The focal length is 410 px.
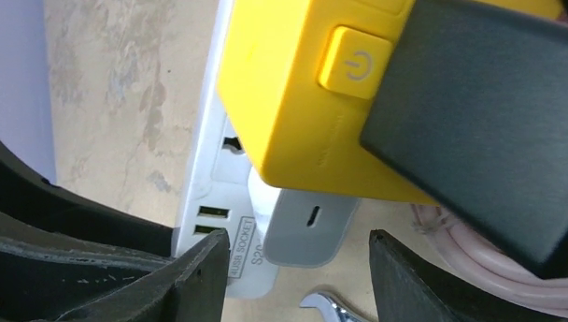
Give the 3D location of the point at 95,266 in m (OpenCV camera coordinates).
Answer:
(-0.069, 0.039, 0.151)

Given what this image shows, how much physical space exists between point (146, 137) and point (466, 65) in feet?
1.07

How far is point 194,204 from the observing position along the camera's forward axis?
16.8cm

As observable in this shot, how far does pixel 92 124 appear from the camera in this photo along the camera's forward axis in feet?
1.46

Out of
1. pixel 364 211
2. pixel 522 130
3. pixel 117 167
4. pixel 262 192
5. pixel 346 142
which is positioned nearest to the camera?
pixel 522 130

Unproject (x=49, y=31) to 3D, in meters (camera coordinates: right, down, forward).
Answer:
(-0.311, -0.171, 0.558)

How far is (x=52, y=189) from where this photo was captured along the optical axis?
0.19 m

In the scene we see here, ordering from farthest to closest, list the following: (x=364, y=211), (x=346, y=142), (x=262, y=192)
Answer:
(x=364, y=211), (x=262, y=192), (x=346, y=142)

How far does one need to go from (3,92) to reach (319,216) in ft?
1.86

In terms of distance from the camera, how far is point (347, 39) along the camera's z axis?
76mm

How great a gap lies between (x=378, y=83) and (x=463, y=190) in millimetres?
29

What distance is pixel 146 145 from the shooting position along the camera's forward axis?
354 mm

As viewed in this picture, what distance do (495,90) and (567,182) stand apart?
0.02m

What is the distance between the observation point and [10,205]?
17.7 centimetres

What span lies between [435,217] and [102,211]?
149mm

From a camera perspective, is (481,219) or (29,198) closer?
(481,219)

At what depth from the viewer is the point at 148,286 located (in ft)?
0.33

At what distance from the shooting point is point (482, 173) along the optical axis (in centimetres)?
6.0

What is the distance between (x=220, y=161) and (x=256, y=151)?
0.240ft

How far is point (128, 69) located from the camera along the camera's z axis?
378 mm

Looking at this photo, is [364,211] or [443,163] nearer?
[443,163]

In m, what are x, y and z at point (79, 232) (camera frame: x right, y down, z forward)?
(-0.093, 0.033, 0.188)

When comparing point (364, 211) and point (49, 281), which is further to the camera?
point (364, 211)
